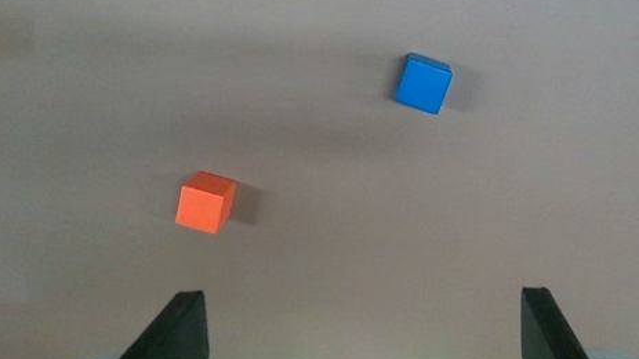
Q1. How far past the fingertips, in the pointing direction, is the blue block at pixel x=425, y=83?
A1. Around 41.4 centimeters forward.

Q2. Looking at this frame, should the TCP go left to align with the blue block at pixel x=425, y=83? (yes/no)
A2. No

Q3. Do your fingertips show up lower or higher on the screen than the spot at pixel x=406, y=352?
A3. In the camera image, the fingertips appear higher than the spot at pixel x=406, y=352.

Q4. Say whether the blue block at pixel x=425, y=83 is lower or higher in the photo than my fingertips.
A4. In the photo, the blue block at pixel x=425, y=83 appears higher than the fingertips.

